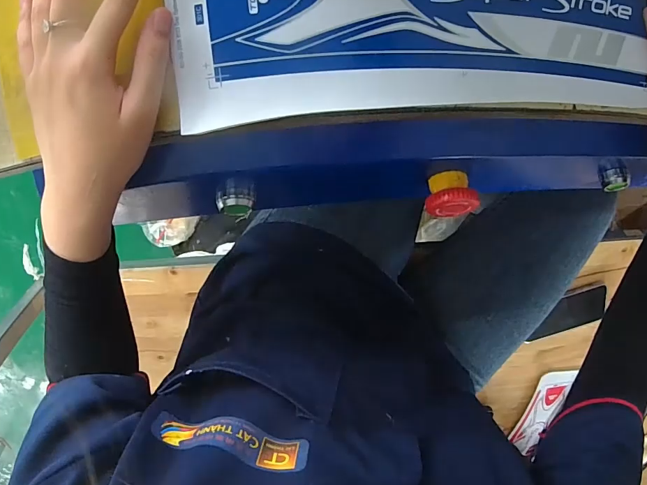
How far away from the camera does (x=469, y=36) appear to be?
204mm

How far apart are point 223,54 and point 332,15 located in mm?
61

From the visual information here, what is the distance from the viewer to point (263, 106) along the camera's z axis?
0.22 meters

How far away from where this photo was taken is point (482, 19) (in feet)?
0.65

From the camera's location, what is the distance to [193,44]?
0.20 metres

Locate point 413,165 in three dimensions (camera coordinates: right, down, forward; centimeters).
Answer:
(6.6, -5.6, 30.8)

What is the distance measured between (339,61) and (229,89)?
0.199ft

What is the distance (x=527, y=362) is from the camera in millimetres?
688

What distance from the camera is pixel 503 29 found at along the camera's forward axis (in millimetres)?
201

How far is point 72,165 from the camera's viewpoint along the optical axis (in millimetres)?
199

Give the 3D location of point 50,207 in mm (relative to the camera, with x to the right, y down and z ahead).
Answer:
(-161, -22, 217)

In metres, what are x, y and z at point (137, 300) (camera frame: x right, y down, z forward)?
(-0.283, 0.088, 0.605)

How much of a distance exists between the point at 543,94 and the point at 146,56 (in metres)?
0.22

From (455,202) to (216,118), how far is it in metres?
0.17

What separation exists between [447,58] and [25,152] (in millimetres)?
266

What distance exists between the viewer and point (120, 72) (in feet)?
0.64

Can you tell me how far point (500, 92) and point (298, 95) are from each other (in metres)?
0.11

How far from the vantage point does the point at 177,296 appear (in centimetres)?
60.6
